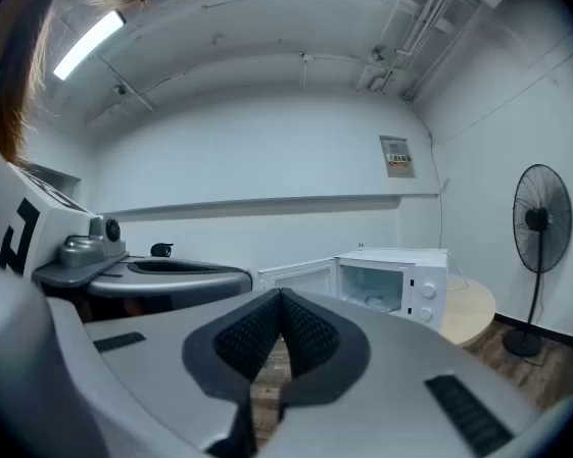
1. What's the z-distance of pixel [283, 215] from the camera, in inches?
Estimated at 65.4 inches.
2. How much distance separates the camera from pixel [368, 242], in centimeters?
Around 165.6 centimeters.
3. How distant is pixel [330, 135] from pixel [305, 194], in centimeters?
Approximately 77.5 centimeters.
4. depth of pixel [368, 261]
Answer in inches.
22.5 inches.
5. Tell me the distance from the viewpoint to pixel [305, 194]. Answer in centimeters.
Around 152.9 centimeters.
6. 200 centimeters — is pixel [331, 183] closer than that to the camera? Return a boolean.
True
